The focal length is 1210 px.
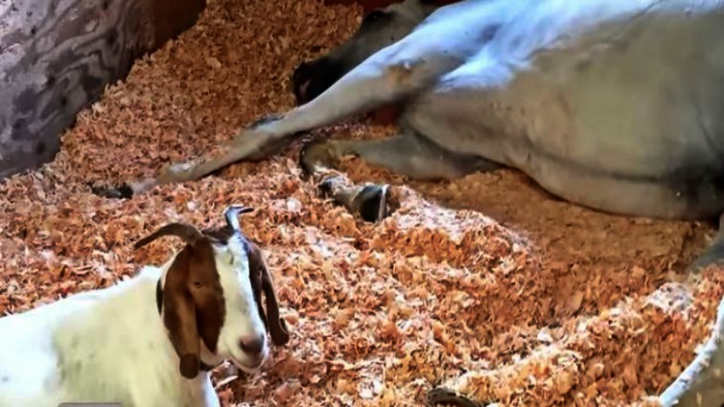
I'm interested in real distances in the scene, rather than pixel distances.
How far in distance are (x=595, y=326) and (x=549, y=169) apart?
0.70 m

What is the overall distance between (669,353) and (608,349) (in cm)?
13

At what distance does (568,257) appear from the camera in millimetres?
2738

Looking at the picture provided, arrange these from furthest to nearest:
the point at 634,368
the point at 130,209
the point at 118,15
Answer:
the point at 118,15 → the point at 130,209 → the point at 634,368

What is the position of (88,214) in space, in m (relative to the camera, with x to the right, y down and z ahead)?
(-0.64, 0.02, 2.82)

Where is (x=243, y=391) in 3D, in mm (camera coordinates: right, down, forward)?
(-227, 358, 2307)

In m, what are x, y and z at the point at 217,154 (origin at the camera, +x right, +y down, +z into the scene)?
(-0.38, -0.13, 3.17)

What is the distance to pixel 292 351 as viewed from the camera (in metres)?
2.39

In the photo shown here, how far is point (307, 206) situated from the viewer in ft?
9.64

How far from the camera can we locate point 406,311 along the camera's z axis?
2.52 m

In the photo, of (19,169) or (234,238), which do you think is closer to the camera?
(234,238)

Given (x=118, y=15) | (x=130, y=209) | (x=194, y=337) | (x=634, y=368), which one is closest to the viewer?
(x=194, y=337)

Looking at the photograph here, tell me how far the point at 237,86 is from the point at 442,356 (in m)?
1.45

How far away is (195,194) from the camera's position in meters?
2.95

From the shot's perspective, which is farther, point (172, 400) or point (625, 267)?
point (625, 267)

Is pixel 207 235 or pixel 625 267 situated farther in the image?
pixel 625 267

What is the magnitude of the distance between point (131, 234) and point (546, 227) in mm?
974

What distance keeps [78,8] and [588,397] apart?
170cm

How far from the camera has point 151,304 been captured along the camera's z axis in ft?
6.55

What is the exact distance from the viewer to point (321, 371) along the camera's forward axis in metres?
2.36

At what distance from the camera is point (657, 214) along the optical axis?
2883 mm

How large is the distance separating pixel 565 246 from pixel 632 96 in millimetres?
406

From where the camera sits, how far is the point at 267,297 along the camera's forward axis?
2.02m
